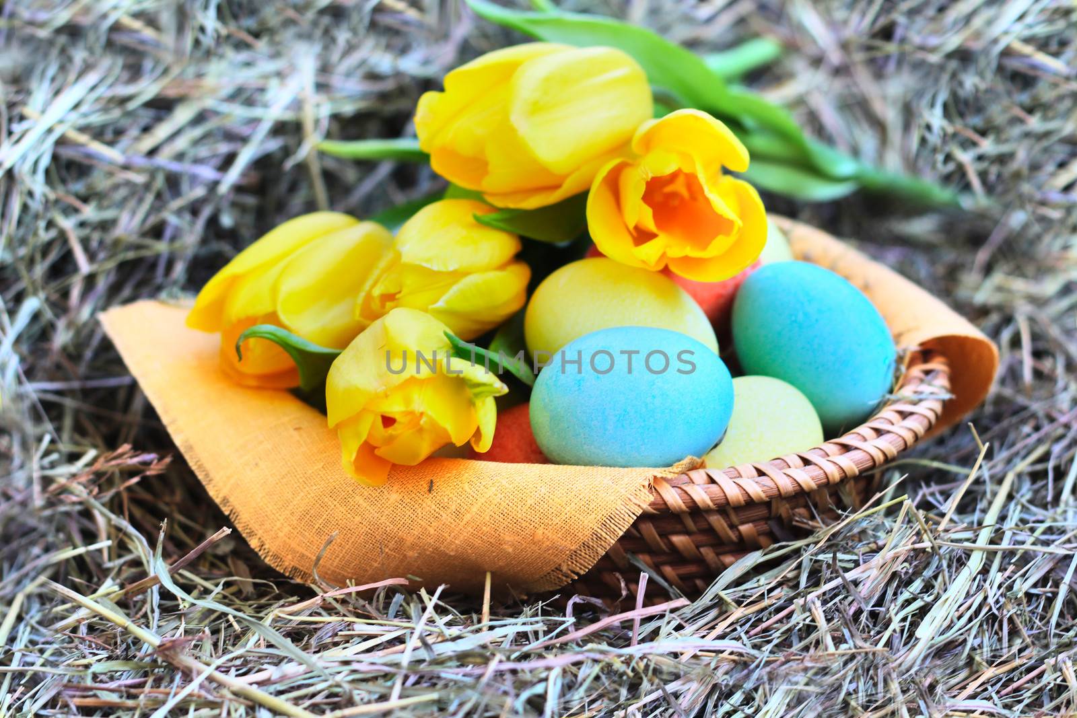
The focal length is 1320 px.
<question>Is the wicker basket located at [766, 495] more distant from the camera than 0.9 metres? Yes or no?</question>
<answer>No.</answer>
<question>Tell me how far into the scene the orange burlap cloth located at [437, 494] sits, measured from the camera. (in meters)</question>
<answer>0.374</answer>
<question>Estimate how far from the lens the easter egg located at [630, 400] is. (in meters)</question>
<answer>0.372</answer>
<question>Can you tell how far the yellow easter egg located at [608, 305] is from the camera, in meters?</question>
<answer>0.403</answer>
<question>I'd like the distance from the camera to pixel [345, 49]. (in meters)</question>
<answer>0.568</answer>
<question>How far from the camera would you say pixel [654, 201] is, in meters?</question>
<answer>0.405</answer>
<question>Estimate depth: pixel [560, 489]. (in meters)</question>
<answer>0.365</answer>
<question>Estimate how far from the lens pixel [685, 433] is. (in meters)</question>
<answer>0.372</answer>
